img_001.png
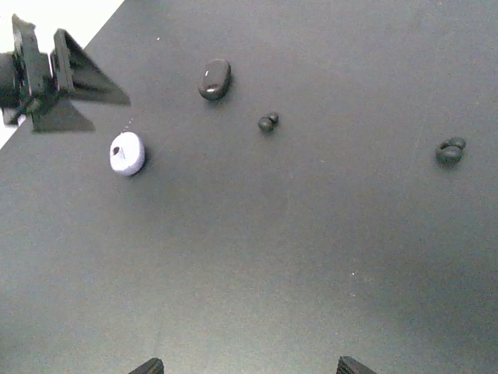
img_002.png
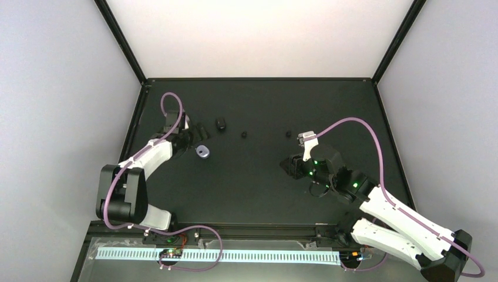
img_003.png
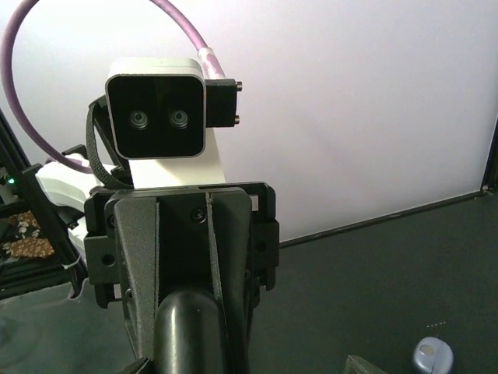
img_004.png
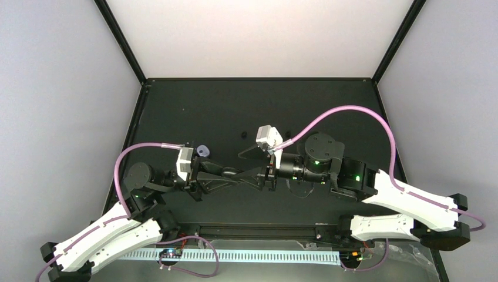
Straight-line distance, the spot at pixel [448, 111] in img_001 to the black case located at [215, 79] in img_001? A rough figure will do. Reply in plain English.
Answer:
The vector from the spot at pixel [448, 111] in img_001 to the black case located at [215, 79] in img_001 has a length of 28 centimetres.
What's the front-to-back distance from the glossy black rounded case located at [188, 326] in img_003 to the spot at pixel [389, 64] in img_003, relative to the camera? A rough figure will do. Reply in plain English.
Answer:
Relative to the glossy black rounded case located at [188, 326] in img_003, the spot at pixel [389, 64] in img_003 is further back by 53 centimetres.
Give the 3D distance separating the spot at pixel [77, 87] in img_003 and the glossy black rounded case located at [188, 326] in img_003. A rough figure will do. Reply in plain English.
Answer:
Measured in 3D, the distance from the spot at pixel [77, 87] in img_003 to the glossy black rounded case located at [188, 326] in img_003 is 56 centimetres.
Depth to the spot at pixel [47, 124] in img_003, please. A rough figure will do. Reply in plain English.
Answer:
Along the camera's viewing axis, the spot at pixel [47, 124] in img_003 is 57 centimetres out.
